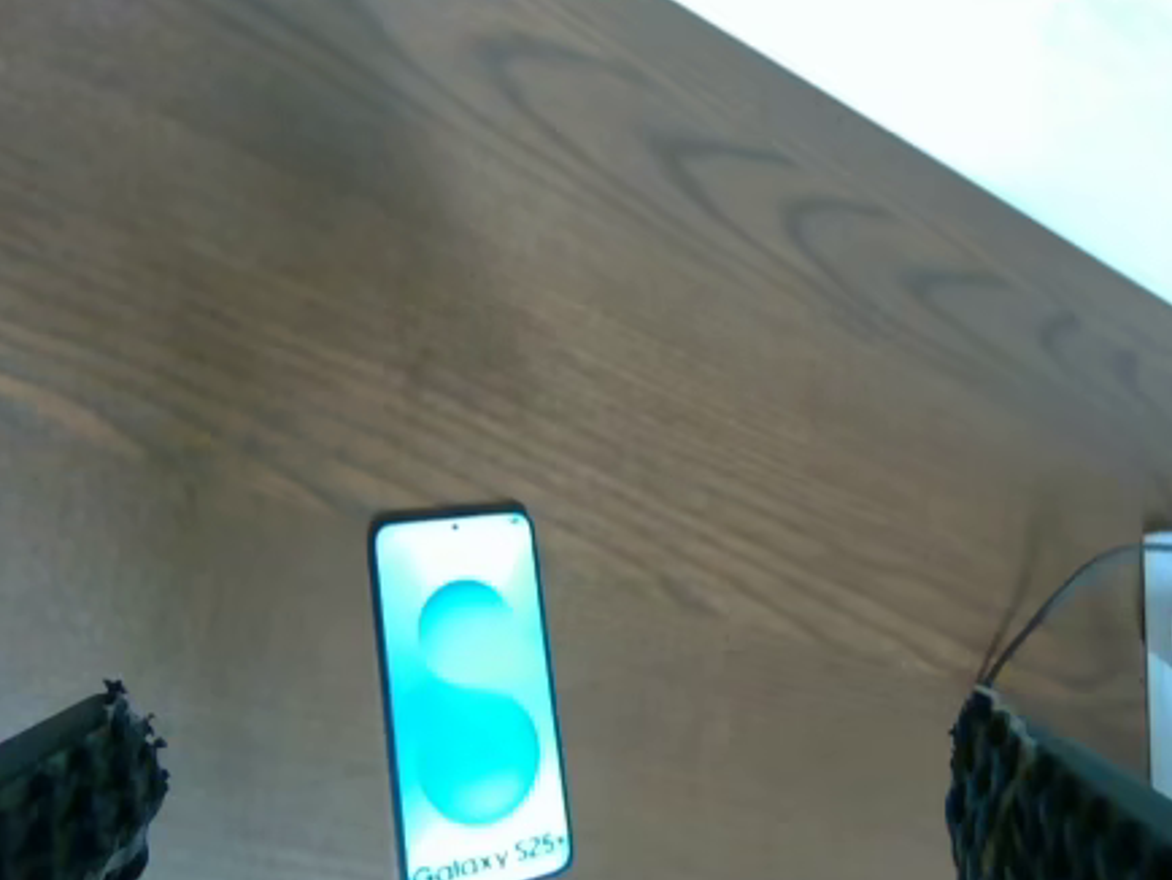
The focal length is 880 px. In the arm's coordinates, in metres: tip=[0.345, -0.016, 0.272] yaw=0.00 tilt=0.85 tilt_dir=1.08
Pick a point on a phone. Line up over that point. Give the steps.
Phone: at (471, 703)
Where the gripper would land: (213, 702)
Error right in the picture ≈ 0.102 m
Error up in the picture ≈ 0.001 m
Picture right, in the arm's axes = (cos(yaw), sin(yaw)) = (cos(0.00), sin(0.00)) = (1.000, 0.000)
Picture up, in the arm's axes = (-sin(yaw), cos(yaw)) = (0.000, 1.000)
Move = error right × picture right + error up × picture up = 0.102 × (1.000, 0.000) + 0.001 × (0.000, 1.000) = (0.102, 0.001) m
New position = tip + move = (0.345, -0.016) + (0.102, 0.001) = (0.447, -0.015) m
Length of the move = √(0.102² + 0.001²) = 0.102 m
Lined up before the move (within 0.02 m)? 0.102 ≥ 0.02, so no
